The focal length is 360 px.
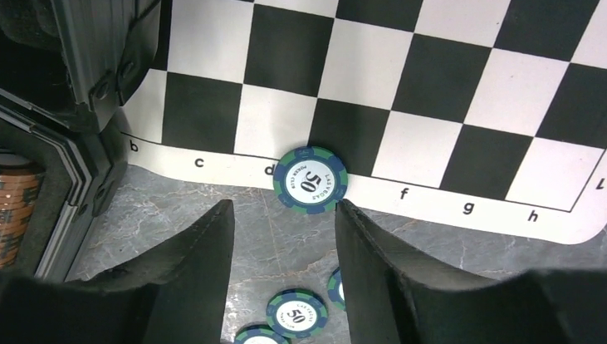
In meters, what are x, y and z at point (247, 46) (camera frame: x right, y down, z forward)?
(-0.026, -0.059, 0.166)

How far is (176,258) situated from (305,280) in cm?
15.1

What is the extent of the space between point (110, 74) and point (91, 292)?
87 millimetres

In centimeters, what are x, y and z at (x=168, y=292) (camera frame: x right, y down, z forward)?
(-2.5, 2.3, 6.7)

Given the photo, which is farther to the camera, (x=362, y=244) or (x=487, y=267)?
(x=487, y=267)

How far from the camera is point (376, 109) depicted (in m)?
0.178

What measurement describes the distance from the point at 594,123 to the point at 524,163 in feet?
0.116

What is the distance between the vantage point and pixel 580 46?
0.544ft

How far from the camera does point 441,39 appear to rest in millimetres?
164

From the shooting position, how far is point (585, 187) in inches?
7.65

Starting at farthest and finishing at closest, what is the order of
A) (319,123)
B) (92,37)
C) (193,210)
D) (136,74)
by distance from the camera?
(193,210) > (319,123) > (136,74) > (92,37)

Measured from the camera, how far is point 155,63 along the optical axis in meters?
0.168

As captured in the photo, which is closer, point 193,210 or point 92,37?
point 92,37

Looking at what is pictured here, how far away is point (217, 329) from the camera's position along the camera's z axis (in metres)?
0.112

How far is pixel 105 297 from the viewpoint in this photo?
0.044 m

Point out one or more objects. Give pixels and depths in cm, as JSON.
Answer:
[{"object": "chequered mat", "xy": [436, 64], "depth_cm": 16.9}]

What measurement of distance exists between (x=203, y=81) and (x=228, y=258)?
8.9 cm

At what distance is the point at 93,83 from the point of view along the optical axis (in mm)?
102
